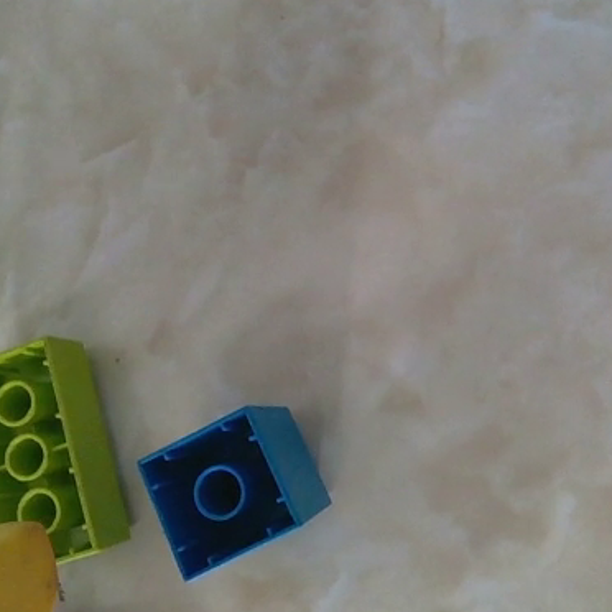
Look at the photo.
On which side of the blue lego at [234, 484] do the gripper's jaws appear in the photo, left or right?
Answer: Right
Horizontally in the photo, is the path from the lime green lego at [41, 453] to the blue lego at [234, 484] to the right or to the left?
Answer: Right
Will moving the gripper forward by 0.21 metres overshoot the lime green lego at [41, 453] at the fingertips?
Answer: Yes
